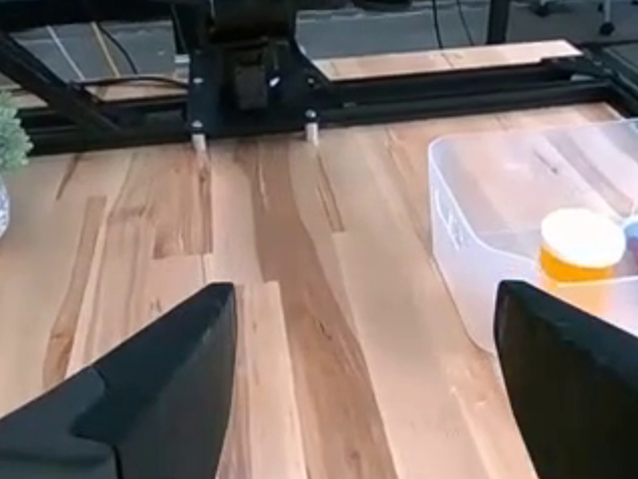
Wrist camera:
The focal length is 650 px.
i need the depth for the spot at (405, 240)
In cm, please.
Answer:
It's roughly 48 centimetres from the lens.
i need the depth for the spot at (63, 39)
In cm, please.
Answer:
It's roughly 88 centimetres from the lens.
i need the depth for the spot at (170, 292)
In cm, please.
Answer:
It's roughly 44 centimetres from the lens.
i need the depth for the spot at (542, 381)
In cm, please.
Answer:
It's roughly 9 centimetres from the lens.
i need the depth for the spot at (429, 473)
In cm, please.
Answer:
It's roughly 32 centimetres from the lens.
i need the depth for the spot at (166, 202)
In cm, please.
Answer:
It's roughly 53 centimetres from the lens.
